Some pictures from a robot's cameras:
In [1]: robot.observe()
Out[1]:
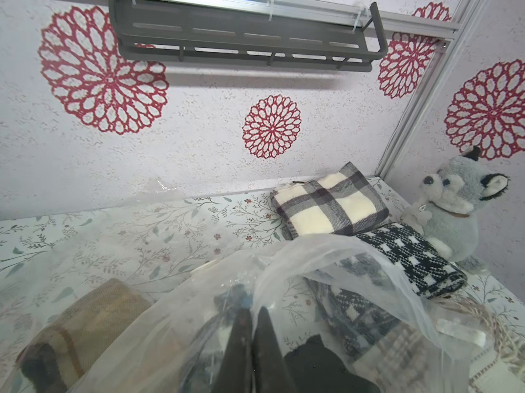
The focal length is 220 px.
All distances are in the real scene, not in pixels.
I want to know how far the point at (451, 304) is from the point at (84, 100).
74.9 cm
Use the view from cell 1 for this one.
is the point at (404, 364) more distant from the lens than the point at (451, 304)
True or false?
false
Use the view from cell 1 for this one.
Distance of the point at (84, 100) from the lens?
42.5 cm
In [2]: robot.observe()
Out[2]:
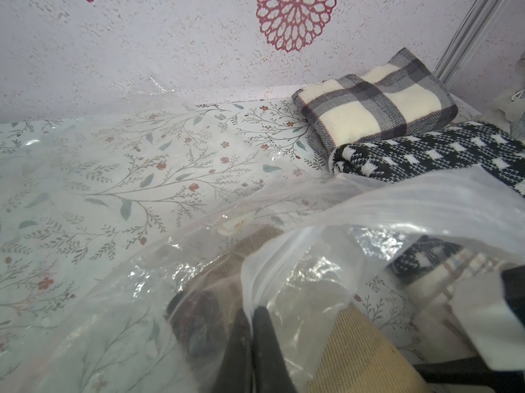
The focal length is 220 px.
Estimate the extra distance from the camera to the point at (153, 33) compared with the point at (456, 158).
9.0 cm
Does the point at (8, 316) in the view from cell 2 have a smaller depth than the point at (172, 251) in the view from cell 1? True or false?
true
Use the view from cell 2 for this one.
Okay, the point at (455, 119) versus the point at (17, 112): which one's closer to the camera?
the point at (17, 112)
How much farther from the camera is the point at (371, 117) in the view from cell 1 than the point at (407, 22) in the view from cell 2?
16.4 cm
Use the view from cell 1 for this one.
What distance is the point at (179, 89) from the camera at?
46.7 cm
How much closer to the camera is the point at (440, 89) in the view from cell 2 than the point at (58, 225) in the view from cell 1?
7.5 cm
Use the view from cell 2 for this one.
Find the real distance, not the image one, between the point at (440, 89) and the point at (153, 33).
53.1 cm
